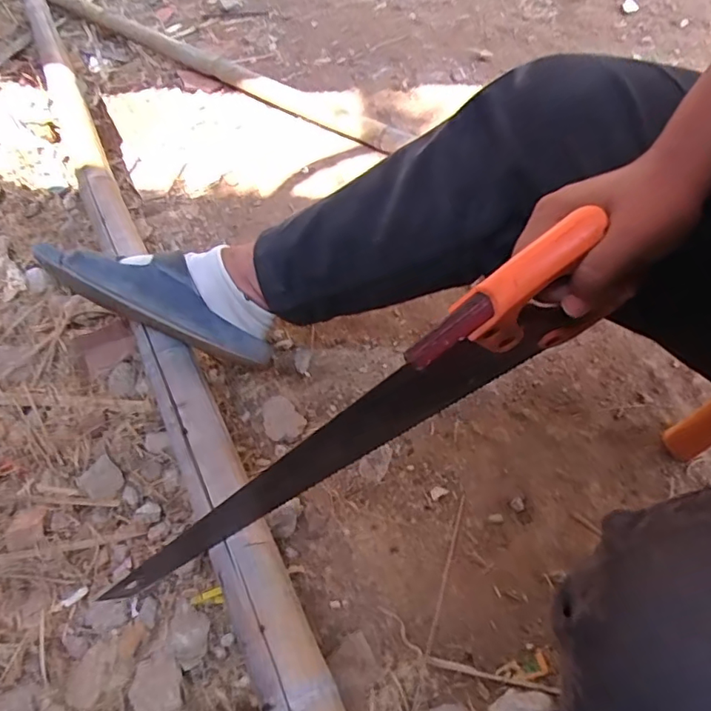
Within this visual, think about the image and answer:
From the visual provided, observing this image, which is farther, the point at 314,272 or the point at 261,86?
the point at 261,86

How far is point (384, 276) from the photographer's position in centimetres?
52.6

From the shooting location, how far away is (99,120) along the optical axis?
4.090ft

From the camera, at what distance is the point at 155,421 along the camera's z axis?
68.5cm

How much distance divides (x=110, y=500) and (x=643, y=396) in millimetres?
674

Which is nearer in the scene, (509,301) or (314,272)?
(509,301)

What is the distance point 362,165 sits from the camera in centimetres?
97.4

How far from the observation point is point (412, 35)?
51.85 inches

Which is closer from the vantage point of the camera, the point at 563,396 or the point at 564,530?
the point at 564,530

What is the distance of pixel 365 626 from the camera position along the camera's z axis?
55.5 cm

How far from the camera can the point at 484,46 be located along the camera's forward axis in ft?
4.10

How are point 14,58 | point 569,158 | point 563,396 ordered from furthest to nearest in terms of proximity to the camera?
point 14,58 → point 563,396 → point 569,158

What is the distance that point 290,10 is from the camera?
1.50 metres

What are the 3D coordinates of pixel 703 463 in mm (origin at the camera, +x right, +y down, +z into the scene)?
(410, 127, 637)

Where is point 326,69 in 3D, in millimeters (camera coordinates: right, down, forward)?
(-68, -669, 1262)

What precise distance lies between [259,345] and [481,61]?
3.146 feet

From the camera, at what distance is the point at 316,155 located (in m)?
1.05

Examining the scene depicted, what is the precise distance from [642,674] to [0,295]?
3.117 ft

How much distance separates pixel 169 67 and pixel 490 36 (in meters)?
0.77

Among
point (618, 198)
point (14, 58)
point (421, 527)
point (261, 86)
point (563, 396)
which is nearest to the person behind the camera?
point (618, 198)

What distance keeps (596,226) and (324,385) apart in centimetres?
46.9

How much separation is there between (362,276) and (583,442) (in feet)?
1.16

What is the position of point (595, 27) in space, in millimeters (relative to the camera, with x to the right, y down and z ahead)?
(575, -788, 1294)
